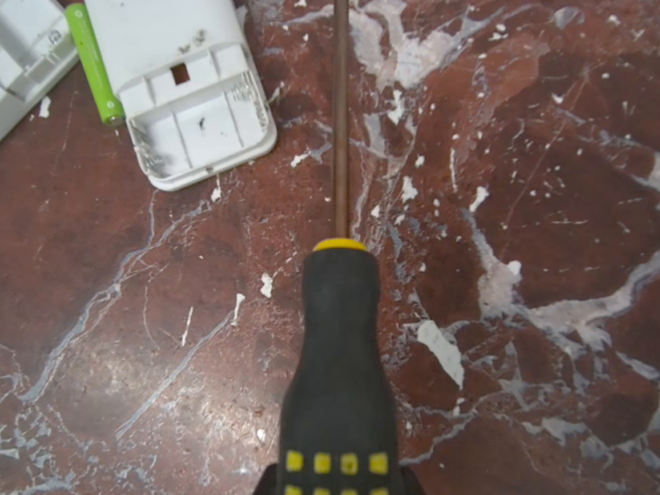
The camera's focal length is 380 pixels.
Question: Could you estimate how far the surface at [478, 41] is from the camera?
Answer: 16.1 centimetres

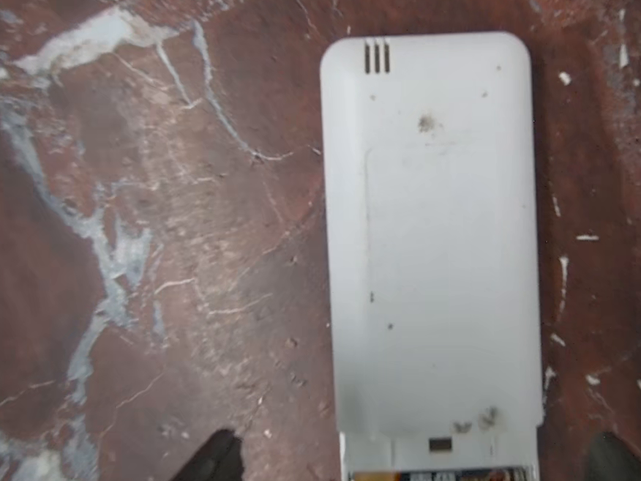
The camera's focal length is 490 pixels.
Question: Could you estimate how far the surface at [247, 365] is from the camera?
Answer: 15.2 centimetres

